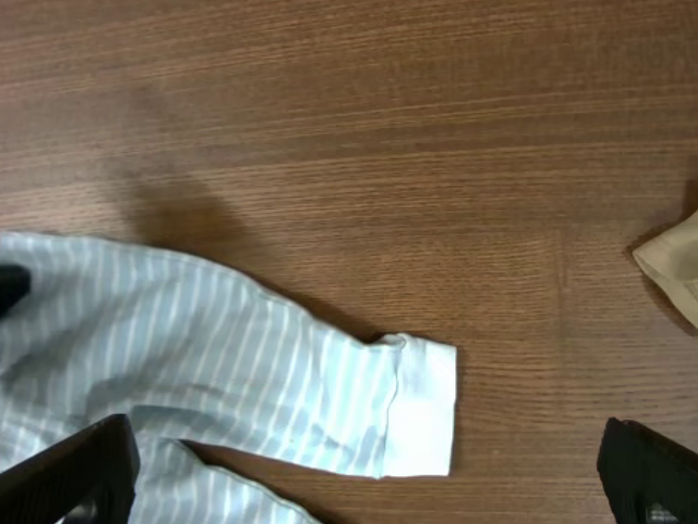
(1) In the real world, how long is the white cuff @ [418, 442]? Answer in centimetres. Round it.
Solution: 7 centimeters
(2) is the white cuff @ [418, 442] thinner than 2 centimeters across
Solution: no
